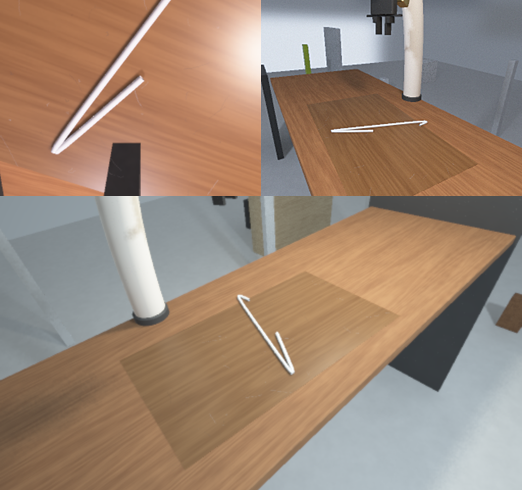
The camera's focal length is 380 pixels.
### How far from the camera would you say the spot at (166, 139) is?
The spot at (166, 139) sits about 42 centimetres away.

### Is the spot at (62, 29) or is the spot at (62, 194) the farther one from the camera?
The spot at (62, 194) sits farther back.

### what depth is the spot at (96, 95) at
It's roughly 39 centimetres from the lens.

### Depth of the spot at (229, 164) from the viewer?
About 43 centimetres from the camera.

